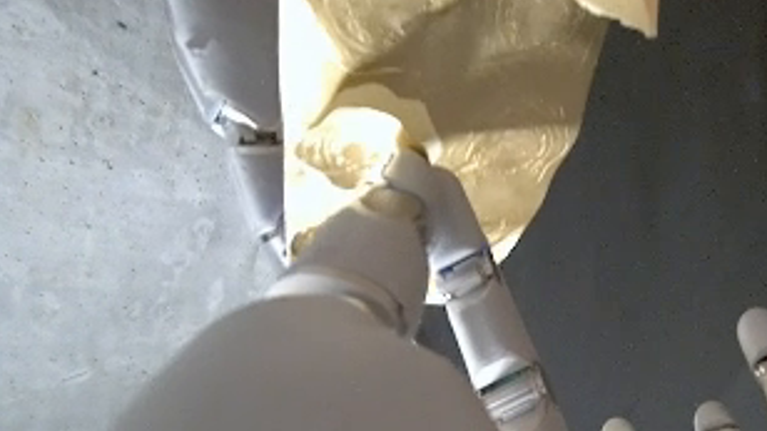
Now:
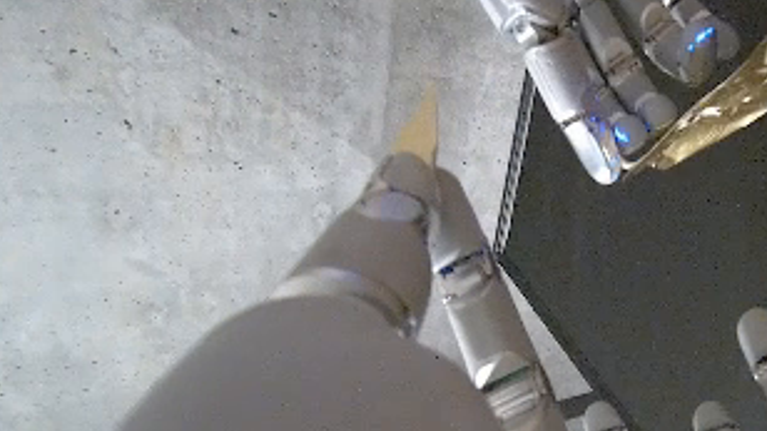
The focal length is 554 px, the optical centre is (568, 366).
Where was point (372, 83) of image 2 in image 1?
hidden
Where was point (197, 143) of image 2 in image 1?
[60, 132]
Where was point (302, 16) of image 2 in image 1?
hidden
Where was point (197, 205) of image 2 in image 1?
[50, 198]
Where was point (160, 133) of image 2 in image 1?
[13, 113]
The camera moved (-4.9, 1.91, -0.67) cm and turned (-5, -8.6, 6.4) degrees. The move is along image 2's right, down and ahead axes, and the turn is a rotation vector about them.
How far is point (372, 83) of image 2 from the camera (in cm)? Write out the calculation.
Match in image 1: hidden, so can't triangulate
Estimated depth ≈ 95.0 cm
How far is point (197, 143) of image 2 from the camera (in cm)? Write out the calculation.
Match in image 1: (60, 132)
Lens distortion: small, but non-square pixels can throw off triangulation
Estimated depth ≈ 84.8 cm
